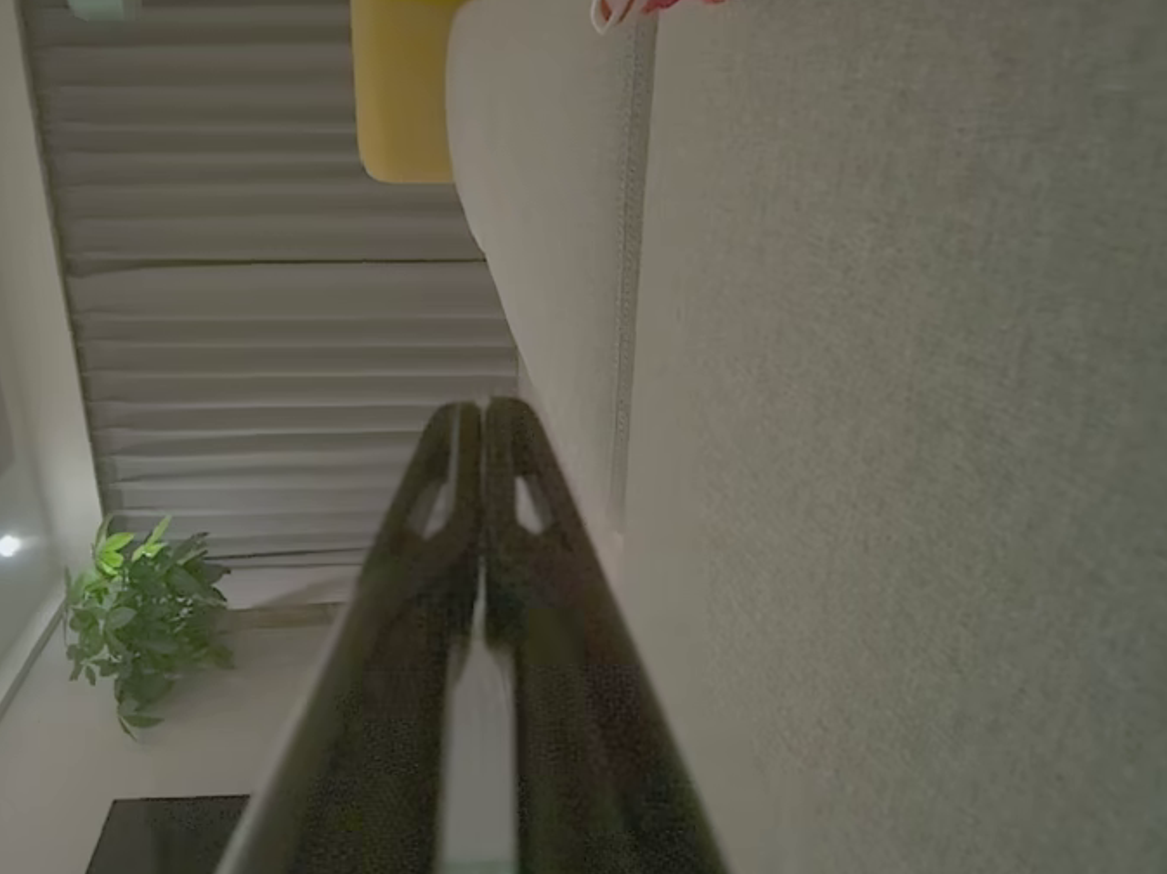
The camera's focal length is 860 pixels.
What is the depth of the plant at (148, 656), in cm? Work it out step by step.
Physical size ≈ 75.1 cm
Endpoints: (144, 541), (151, 726)
Size in the image = √((151 − 144)² + (726 − 541)²) = 185 px
Depth = focal length × physical size ÷ size in the image = 860 × 75.1 ÷ 185 = 349.1 cm
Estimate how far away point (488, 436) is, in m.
0.10
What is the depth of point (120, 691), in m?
3.45
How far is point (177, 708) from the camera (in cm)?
348.8
